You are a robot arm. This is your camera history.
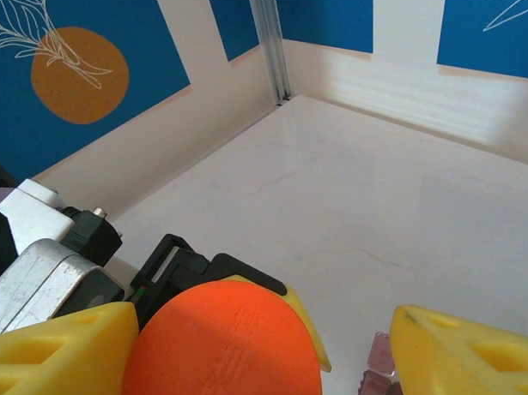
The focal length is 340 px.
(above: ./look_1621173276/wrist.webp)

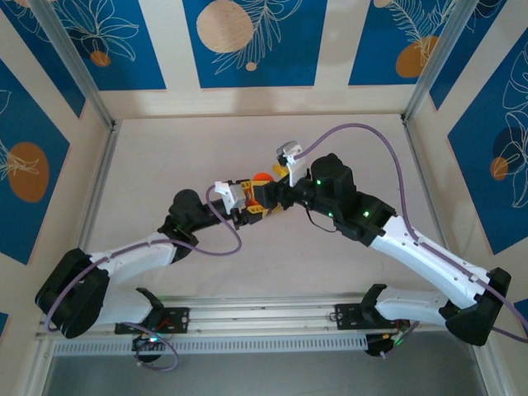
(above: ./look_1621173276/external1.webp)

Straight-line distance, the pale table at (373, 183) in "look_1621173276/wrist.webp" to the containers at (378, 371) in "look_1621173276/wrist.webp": thirty-one centimetres.
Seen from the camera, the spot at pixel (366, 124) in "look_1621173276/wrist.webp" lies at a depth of seventy centimetres.
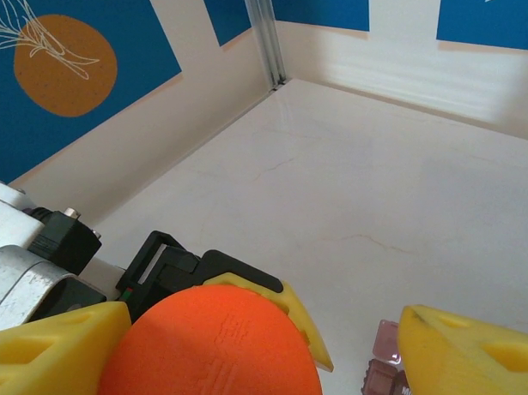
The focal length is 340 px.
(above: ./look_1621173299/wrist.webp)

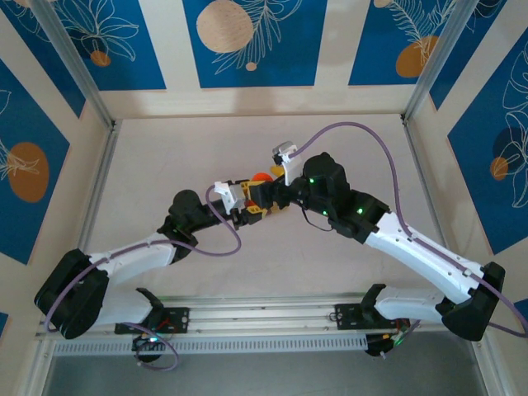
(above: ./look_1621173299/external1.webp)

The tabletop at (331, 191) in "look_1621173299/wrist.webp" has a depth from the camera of fifty-five centimetres.
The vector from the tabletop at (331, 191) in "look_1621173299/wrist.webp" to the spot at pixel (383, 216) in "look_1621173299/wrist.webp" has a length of nine centimetres.
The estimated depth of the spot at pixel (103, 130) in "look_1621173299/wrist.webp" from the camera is sixty-five centimetres.
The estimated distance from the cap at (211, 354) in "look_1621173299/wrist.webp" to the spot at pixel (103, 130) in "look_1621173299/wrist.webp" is sixty-seven centimetres.
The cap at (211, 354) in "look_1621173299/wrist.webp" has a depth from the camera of seven centimetres.
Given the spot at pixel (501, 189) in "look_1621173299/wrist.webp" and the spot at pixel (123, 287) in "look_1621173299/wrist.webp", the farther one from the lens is the spot at pixel (501, 189) in "look_1621173299/wrist.webp".
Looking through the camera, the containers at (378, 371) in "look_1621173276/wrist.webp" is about thirty-five centimetres away.
